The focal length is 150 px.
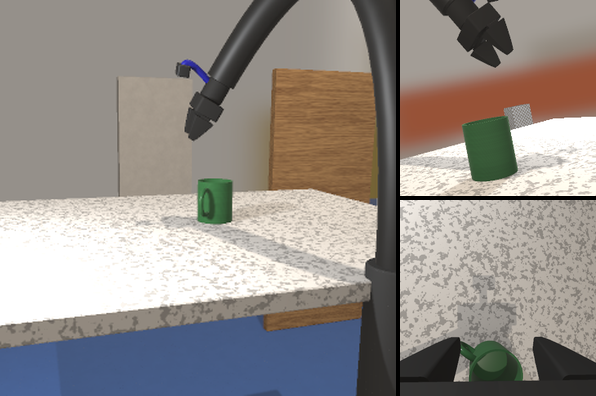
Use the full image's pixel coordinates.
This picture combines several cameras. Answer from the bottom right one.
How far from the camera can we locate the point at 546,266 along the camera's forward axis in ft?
1.128

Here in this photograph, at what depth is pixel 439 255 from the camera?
303 millimetres

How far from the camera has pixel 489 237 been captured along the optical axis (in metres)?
0.329

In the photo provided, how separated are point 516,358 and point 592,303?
0.855 feet

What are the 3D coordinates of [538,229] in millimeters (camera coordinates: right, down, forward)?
(100, -169, 355)

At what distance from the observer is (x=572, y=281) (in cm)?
35.1

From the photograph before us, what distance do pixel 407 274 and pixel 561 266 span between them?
0.335 m

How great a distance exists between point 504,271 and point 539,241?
0.388ft

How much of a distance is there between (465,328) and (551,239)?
29.2cm

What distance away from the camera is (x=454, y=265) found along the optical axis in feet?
1.002

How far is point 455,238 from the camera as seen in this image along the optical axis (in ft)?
1.030

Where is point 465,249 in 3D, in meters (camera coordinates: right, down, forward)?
(-0.070, -0.104, 0.314)

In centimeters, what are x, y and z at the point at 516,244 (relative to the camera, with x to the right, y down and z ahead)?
(4.2, -12.5, 33.8)

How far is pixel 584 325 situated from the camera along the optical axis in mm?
339

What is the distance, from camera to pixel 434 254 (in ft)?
0.989

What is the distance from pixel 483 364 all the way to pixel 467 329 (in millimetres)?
73

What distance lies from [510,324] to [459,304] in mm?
115

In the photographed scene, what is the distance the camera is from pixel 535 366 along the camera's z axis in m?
0.304
